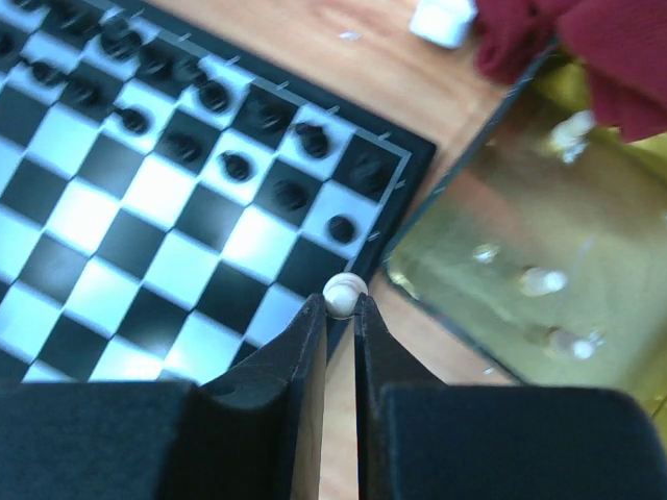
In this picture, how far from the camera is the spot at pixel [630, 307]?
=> 23.9 cm
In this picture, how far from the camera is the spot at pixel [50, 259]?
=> 25.2 cm
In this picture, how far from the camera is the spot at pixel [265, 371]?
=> 8.4 cm
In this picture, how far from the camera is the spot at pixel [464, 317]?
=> 24.7 cm
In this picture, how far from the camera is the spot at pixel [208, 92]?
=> 24.9 cm
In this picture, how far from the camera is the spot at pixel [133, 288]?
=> 24.7 cm
